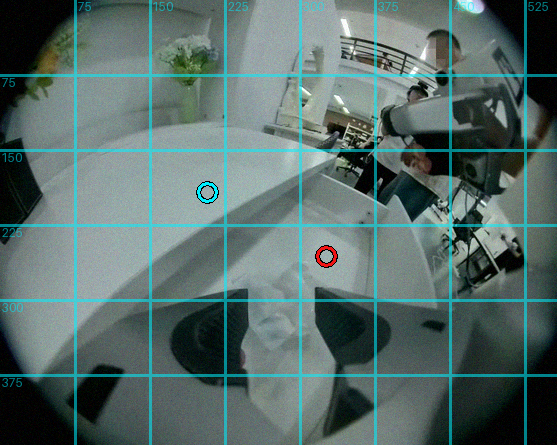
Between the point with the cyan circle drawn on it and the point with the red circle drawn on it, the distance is 21 centimetres.
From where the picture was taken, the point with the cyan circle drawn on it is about 8 centimetres away.
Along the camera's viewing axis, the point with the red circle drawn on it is 23 centimetres out.
